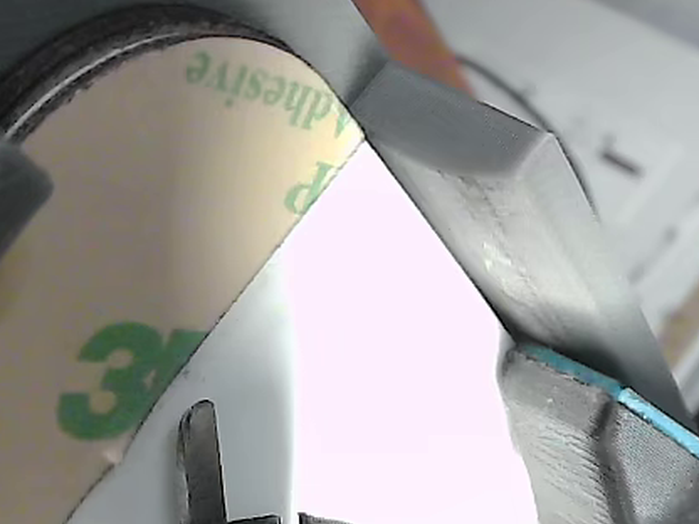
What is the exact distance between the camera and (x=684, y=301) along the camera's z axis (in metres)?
1.682

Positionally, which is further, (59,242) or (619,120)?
(619,120)

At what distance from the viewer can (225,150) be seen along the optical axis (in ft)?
0.325

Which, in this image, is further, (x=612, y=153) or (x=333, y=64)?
(x=612, y=153)

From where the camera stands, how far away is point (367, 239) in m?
0.120

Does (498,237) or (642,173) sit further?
(642,173)

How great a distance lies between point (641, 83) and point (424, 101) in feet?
6.162

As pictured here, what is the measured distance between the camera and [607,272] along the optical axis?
126 mm

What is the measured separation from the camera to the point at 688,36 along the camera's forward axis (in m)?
2.050

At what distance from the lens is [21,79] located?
0.087 m

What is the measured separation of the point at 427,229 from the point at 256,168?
3.0 centimetres

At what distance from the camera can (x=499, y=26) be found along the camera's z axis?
1994mm

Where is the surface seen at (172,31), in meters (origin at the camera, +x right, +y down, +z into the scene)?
(-0.015, -0.019, 0.092)

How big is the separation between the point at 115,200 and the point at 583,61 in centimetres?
192.3

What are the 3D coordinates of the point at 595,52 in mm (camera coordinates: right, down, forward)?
(423, -367, 1948)

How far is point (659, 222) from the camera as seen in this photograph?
5.758ft

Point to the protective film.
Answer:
(91, 387)

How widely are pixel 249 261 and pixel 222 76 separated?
1.9 cm
